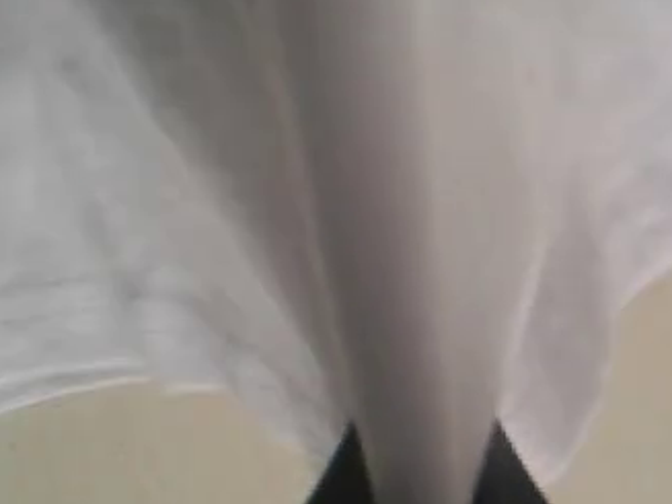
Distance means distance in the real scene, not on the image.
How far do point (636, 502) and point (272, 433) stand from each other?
0.10 metres

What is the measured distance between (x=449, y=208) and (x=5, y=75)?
0.332ft

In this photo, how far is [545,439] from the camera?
0.846ft

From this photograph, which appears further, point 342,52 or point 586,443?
point 586,443

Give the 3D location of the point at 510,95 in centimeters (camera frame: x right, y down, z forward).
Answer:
(4.1, -3.7, 23.4)

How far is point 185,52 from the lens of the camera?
0.22 m

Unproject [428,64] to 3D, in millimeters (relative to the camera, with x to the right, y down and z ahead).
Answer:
(21, -42, 226)

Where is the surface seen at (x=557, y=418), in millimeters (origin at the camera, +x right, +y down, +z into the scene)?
(57, 42, 257)

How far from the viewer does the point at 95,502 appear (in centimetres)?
24.7

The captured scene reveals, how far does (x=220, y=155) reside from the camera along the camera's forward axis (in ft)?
0.74

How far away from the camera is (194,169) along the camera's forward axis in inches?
8.97

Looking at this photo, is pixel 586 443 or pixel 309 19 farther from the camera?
pixel 586 443

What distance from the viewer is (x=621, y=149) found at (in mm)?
242

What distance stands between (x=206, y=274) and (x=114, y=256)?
0.068ft

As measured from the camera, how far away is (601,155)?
0.24m

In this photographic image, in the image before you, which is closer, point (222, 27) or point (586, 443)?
point (222, 27)

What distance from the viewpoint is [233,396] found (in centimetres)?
24.3

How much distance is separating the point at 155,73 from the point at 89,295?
5.2cm

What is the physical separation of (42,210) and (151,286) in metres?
0.03

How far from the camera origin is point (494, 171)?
0.24 m

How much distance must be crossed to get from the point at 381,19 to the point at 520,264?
0.07 m
